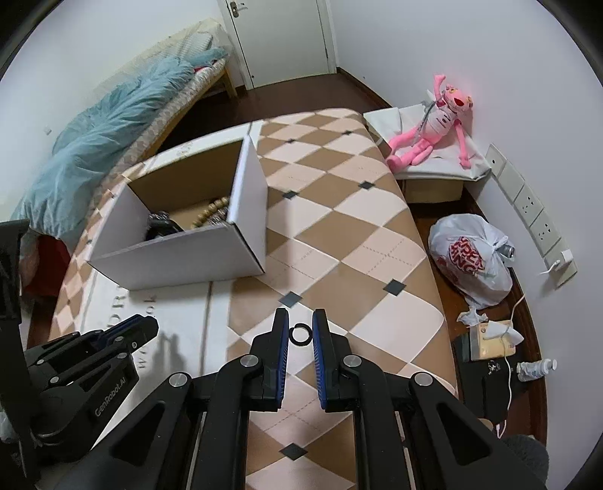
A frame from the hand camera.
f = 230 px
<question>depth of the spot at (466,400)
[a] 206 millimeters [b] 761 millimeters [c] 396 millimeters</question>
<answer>c</answer>
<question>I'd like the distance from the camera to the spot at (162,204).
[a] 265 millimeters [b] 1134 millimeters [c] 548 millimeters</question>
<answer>a</answer>
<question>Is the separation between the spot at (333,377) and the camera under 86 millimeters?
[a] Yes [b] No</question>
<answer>a</answer>
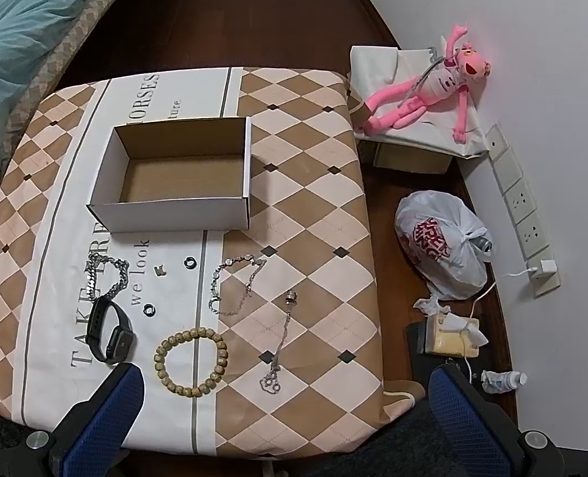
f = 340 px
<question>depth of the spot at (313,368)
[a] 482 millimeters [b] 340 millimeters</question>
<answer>b</answer>
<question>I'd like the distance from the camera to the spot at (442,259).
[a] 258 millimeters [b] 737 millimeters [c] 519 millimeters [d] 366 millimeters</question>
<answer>b</answer>
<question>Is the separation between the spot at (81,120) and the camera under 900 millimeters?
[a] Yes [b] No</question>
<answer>a</answer>
